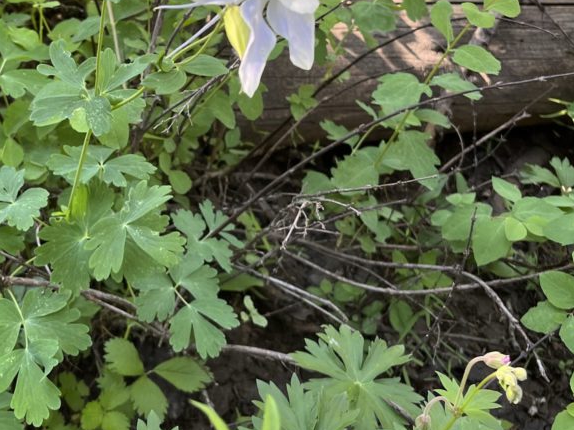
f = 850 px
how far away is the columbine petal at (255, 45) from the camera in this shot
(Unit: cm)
30.9

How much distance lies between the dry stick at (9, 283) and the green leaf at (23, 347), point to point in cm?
3.1

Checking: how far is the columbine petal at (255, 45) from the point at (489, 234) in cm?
21.1

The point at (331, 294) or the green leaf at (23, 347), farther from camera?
point at (331, 294)

